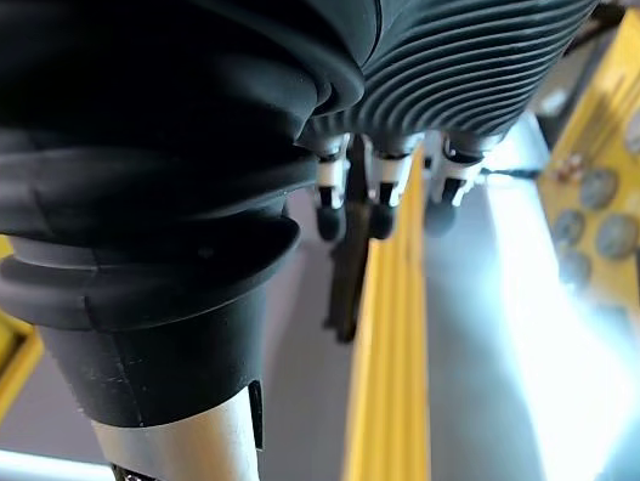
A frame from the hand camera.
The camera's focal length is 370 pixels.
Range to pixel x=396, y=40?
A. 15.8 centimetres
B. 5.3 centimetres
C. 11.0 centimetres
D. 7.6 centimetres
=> D. 7.6 centimetres
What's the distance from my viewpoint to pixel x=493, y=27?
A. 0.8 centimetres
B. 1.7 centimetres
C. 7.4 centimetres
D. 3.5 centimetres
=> C. 7.4 centimetres
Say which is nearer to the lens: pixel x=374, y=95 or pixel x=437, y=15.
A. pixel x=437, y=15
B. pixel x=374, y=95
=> A. pixel x=437, y=15
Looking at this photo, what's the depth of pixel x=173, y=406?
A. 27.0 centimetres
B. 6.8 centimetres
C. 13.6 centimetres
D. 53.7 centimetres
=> B. 6.8 centimetres
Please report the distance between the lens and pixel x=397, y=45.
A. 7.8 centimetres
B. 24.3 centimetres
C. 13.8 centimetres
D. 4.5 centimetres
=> A. 7.8 centimetres
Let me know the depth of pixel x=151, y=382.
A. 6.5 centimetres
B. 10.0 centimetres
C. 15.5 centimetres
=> A. 6.5 centimetres
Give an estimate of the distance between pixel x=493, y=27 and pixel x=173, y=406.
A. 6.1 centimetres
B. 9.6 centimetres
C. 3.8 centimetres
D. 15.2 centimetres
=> B. 9.6 centimetres
